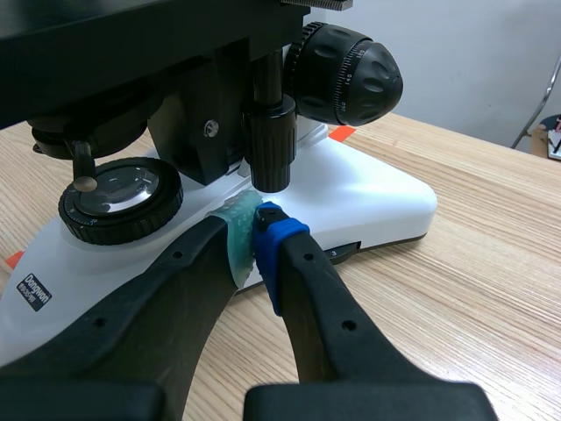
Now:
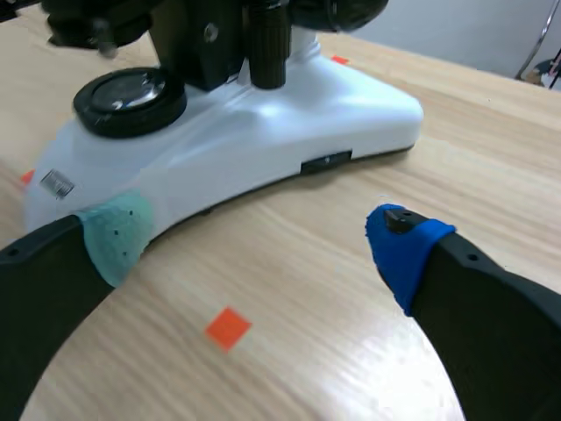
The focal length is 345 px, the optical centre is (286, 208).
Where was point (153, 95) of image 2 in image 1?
[147, 194]
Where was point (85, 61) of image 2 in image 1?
hidden
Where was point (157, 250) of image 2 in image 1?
hidden
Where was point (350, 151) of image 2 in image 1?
[358, 242]
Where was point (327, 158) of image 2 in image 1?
[334, 250]
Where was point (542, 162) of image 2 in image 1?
out of view
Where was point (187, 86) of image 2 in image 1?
[184, 178]
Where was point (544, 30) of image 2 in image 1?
[549, 88]
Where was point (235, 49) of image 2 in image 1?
[236, 137]
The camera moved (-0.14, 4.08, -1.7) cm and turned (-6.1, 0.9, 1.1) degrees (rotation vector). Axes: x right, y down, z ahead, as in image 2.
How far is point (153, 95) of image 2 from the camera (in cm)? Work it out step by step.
Match in image 1: (147, 194)
Lens distortion: small
Corrected for the turn = (147, 194) rotated by (6.1, -0.9, -1.1) degrees = (139, 159)
Disparity in y = 159 - 95 = 64 px
Pixels from centre = 159 - 208 = -49 px
Depth = (focal length * move down - pixels from centre * move ahead) / disparity = (345 * 4.08 - (-49) * (-1.7)) / 64 = (1407.6 - 83.3) / 64 = 1324.3 / 64 = 20.7 cm
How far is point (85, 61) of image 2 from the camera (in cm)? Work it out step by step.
Match in image 1: hidden, so can't triangulate
Estimated depth: about 41.8 cm
